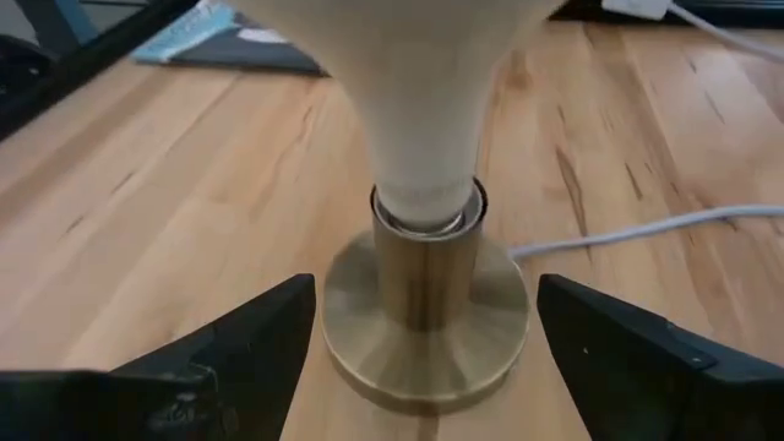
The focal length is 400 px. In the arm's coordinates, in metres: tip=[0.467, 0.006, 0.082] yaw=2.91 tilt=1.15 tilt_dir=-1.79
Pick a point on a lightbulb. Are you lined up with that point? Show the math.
Lightbulb: at (412, 53)
Where the gripper would land if lowered straight down: (425, 400)
Offset right in the image ≈ -0.005 m
Offset up in the image ≈ 0.010 m
Image right, in the arm's axes = (cos(yaw), sin(yaw)) = (cos(2.91), sin(2.91)) = (-0.973, 0.230)
Image up, in the arm's axes = (-sin(yaw), cos(yaw)) = (-0.230, -0.973)
Move = offset right · image right + offset up · image up = -0.005 · (-0.973, 0.230) + 0.010 · (-0.230, -0.973) = (0.003, -0.011) m
New position = tip + move = (0.467, 0.006) + (0.003, -0.011) = (0.470, -0.005) m
Distance to move = √(0.003² + (-0.011)²) = 0.011 m
Lined up (within 0.02 m)? 0.011 < 0.02, so yes
